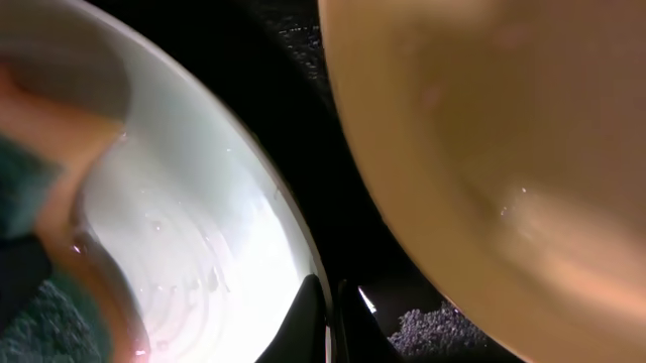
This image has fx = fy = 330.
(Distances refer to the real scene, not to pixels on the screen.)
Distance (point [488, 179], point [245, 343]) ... 9.4 centimetres
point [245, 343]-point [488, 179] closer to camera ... Point [488, 179]
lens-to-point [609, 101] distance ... 7.0 centimetres
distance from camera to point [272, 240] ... 10.0 centimetres
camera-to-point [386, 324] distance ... 10.3 centimetres
